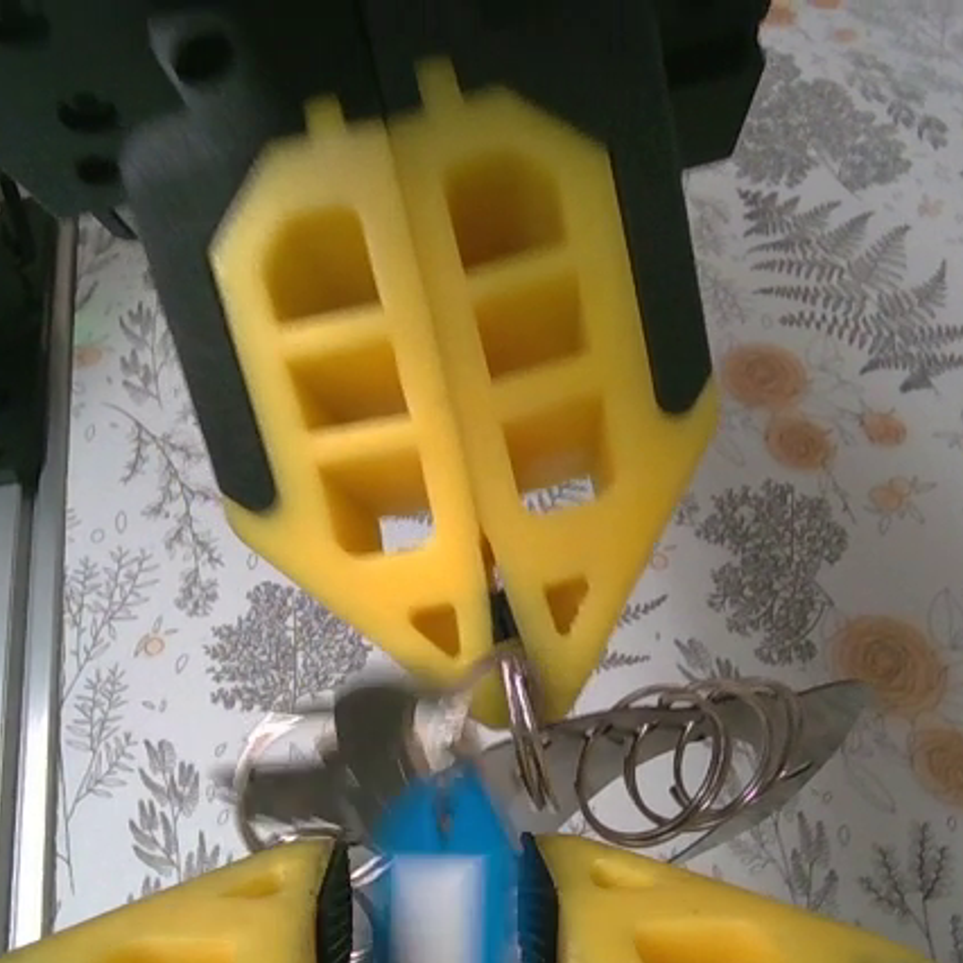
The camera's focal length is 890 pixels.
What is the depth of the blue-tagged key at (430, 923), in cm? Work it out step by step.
Real span ≈ 1.3 cm
Edge pixels: (374, 921), (514, 928)
Span in pixels = √((514 − 374)² + (928 − 921)²) = 140 px
Depth = focal length × real span / span in pixels = 890 × 1.3 / 140 = 8.3 cm
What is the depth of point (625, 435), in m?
0.086
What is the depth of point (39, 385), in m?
0.417
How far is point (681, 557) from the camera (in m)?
0.357
